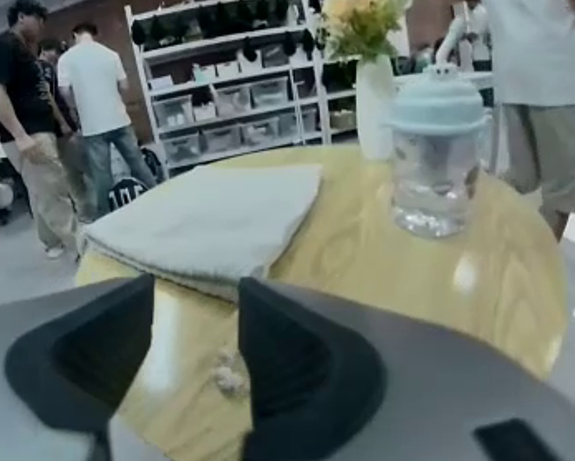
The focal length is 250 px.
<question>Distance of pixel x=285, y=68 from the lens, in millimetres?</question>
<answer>around 2447 mm</answer>
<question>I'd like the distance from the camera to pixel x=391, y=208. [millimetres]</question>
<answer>around 328 mm</answer>
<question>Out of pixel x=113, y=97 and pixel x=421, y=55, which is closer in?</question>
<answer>pixel x=113, y=97</answer>
